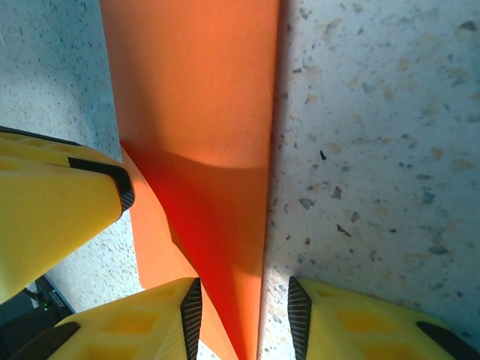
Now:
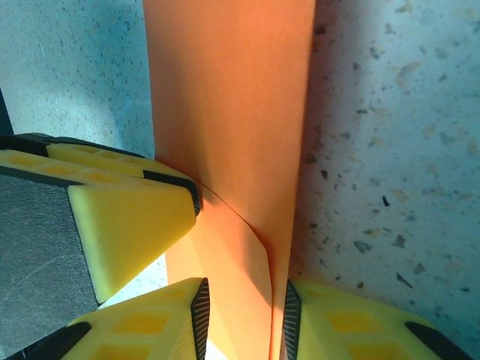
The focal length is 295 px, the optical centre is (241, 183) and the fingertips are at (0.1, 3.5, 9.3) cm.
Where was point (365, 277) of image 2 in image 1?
[311, 232]
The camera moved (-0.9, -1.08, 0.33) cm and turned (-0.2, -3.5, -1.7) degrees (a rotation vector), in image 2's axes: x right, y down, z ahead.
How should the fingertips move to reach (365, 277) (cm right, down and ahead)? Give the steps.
Same point in image 1: (311, 232)
Lens distortion: small
Without the rotation = (311, 232) rotated by (0.2, 3.5, 1.7) degrees = (329, 234)
Shift in y = 234 - 277 = -43 px
Pixels from centre = 234 - 183 = 51 px
Depth = (focal length * move down - pixels from centre * move ahead) / shift = (295 * (-1.08) - 51 * 0.33) / (-43) = (-318.6 - 16.83) / (-43) = -335.43 / (-43) = 7.8 cm
Right of the camera = (x - centre x) * depth / focal length = (365 - 241) * 7.8 / 295 = 3.3 cm
Down from the camera = (y - centre y) * depth / focal length = (277 - 183) * 7.8 / 295 = 2.5 cm
Offset = (right, down, depth) - fingertips = (3.3, 2.5, 7.8) - (0.1, 3.5, 9.3) = (3.2, -1.0, -1.5) cm
Between the fingers? maybe
